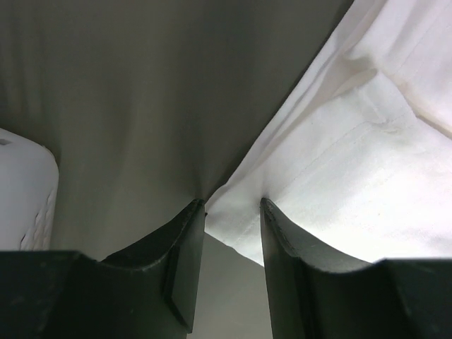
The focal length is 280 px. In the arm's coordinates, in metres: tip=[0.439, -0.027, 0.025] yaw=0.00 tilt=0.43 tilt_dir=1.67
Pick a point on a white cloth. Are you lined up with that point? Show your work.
White cloth: pixel (355, 169)
Where the gripper would land: (231, 202)
Gap right in the picture ≈ 0.062 m
Gap up in the picture ≈ 0.023 m
Picture right, in the arm's axes = (cos(yaw), sin(yaw)) = (cos(0.00), sin(0.00)) = (1.000, 0.000)
Picture up, in the arm's axes = (-sin(yaw), cos(yaw)) = (0.000, 1.000)
Move = gap right · picture right + gap up · picture up = 0.062 · (1.000, 0.000) + 0.023 · (0.000, 1.000) = (0.062, 0.023) m
Target = tip + move = (0.439, -0.027) + (0.062, 0.023) = (0.501, -0.004) m
Distance to move = √(0.062² + 0.023²) = 0.066 m
Lined up (within 0.02 m)? 0.066 ≥ 0.02, so no
